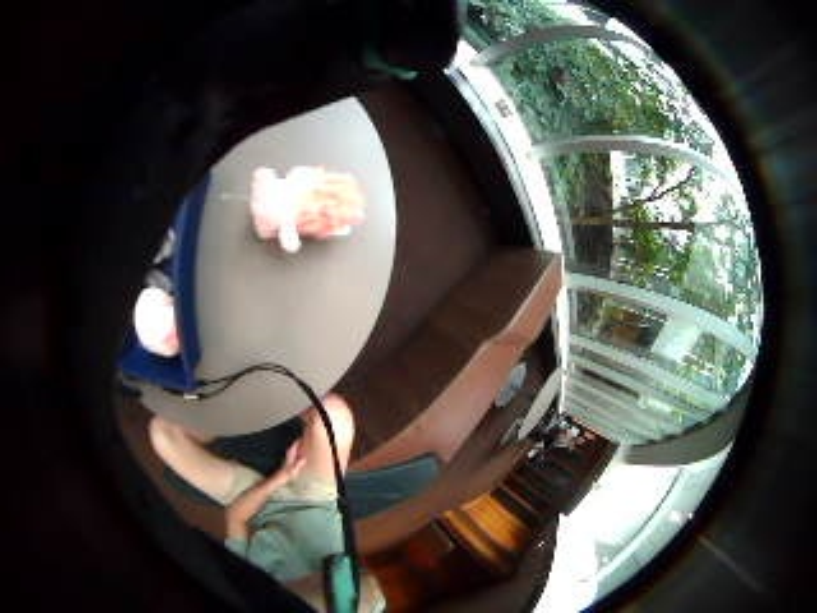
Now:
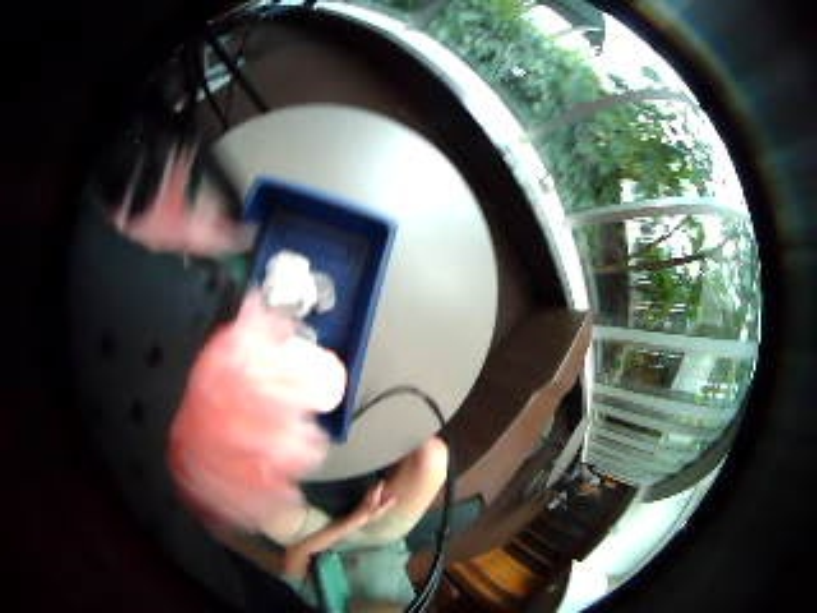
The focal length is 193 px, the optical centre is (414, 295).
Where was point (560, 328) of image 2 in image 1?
[522, 269]
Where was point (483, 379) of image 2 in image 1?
[428, 323]
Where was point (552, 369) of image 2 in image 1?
[508, 316]
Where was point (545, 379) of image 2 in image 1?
[498, 327]
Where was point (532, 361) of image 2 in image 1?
[485, 306]
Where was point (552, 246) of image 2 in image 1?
[515, 177]
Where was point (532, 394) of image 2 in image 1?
[481, 345]
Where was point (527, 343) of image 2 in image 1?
[482, 286]
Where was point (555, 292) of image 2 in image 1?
[518, 229]
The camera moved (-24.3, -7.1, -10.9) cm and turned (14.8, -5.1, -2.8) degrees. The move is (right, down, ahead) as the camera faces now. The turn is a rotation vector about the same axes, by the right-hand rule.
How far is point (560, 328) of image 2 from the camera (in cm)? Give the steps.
In image 1: (522, 269)
Lens distortion: too large to triangulate
Estimated depth ≈ 100.2 cm
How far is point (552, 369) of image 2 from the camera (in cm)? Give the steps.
In image 1: (508, 316)
Lens distortion: too large to triangulate
Estimated depth ≈ 81.2 cm
